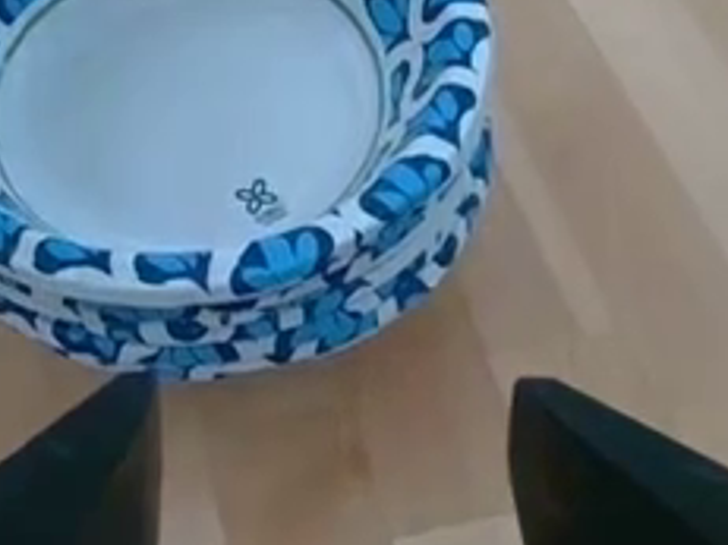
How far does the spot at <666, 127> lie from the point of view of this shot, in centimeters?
approx. 41.3 cm
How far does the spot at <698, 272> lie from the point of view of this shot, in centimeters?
approx. 37.1 cm
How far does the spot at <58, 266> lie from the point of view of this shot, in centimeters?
approx. 23.7 cm
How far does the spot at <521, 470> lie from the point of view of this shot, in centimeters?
approx. 10.5 cm
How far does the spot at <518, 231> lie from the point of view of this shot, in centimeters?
approx. 37.6 cm
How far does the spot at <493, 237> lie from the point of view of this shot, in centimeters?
approx. 37.4 cm
